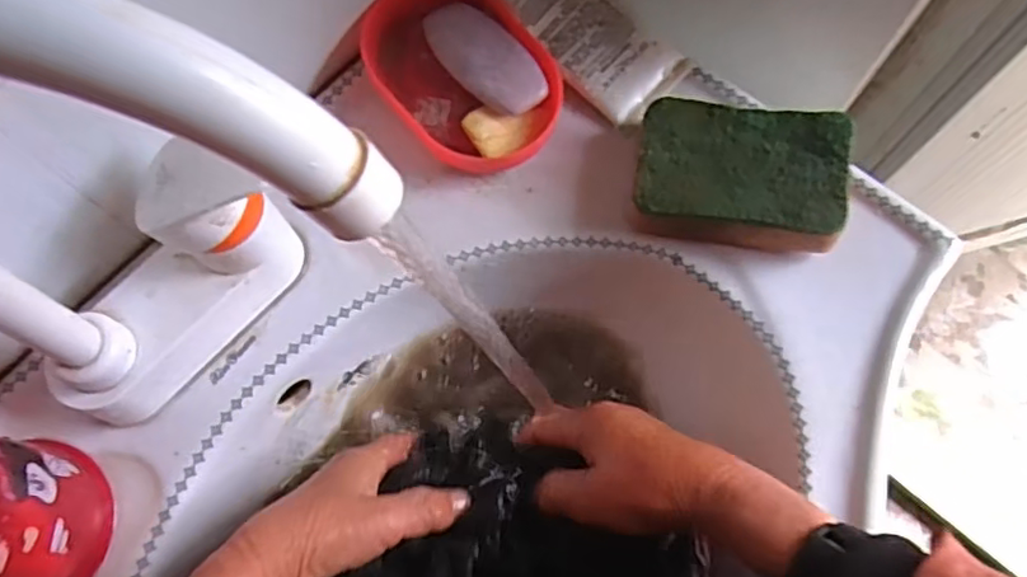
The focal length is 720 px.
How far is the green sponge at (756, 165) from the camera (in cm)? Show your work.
Opposite edges: (635, 174), (849, 174)
True size: about 11.4 cm
Size in the image = 849 - 635 = 214 px
Distance from the camera = focal length * true size / size in the image = 720 * 11.4 / 214 = 38.4 cm
